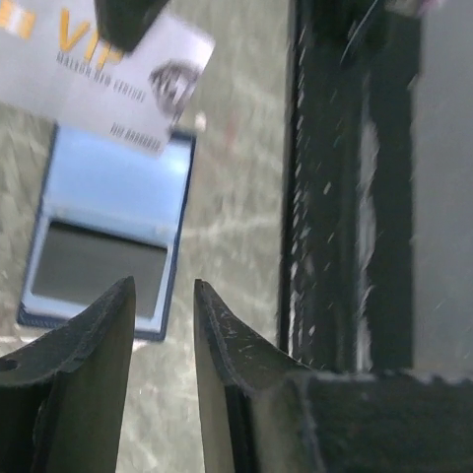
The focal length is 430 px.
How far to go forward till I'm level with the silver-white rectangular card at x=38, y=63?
5.7 cm forward.
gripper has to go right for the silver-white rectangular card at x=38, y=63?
No.
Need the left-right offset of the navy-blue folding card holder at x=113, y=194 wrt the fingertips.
4.3 cm left to line up with the navy-blue folding card holder.
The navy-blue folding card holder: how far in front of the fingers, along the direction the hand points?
That'd be 13.5 cm.
